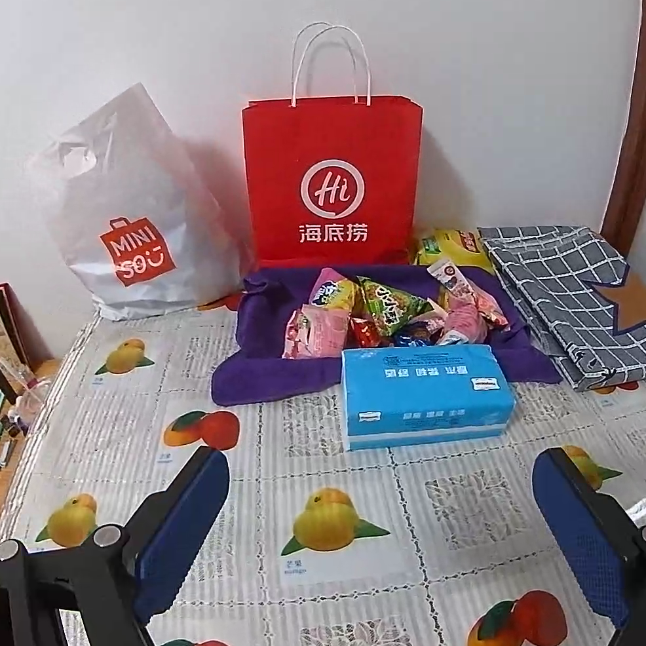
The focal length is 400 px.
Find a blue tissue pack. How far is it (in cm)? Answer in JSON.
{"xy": [404, 395], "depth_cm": 35.0}
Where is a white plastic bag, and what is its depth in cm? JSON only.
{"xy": [127, 209], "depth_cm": 40.5}
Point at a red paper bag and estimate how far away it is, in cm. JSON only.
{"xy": [331, 168], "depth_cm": 48.7}
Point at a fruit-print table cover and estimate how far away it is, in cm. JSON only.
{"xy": [437, 611], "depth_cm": 24.8}
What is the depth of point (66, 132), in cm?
30.3
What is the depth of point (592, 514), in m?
0.08
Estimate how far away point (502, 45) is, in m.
0.49
